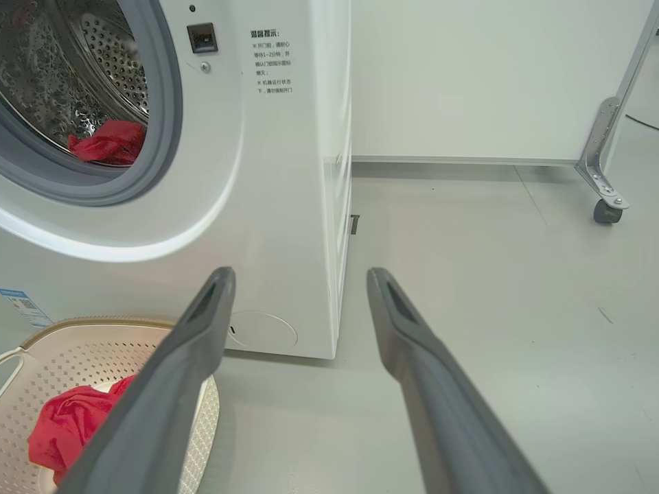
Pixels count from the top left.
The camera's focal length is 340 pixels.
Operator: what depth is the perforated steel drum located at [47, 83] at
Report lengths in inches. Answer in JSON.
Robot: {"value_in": 20.8}
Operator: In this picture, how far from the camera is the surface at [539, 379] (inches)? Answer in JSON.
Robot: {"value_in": 20.2}
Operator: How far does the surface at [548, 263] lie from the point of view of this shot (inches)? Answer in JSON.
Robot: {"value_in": 28.2}
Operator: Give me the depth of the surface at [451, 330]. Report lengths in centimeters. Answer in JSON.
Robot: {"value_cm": 58.7}
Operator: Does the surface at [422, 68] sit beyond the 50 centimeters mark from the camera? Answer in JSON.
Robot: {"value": true}
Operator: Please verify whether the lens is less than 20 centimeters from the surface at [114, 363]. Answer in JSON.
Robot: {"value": false}
